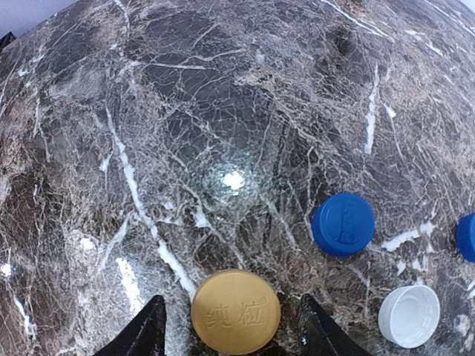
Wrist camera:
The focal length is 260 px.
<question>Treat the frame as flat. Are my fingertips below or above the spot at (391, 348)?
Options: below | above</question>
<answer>above</answer>
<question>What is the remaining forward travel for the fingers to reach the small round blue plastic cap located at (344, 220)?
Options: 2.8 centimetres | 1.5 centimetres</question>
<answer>2.8 centimetres</answer>
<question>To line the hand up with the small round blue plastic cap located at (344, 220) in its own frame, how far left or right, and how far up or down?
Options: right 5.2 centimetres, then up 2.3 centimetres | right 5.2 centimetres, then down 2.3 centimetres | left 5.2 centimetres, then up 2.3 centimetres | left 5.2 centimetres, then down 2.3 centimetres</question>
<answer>right 5.2 centimetres, then up 2.3 centimetres</answer>
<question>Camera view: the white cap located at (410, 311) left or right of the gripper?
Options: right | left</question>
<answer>right</answer>
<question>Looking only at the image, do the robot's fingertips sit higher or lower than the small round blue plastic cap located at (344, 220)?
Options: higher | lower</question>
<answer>lower</answer>
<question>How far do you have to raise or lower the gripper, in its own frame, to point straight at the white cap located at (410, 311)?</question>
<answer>down 1.4 centimetres</answer>
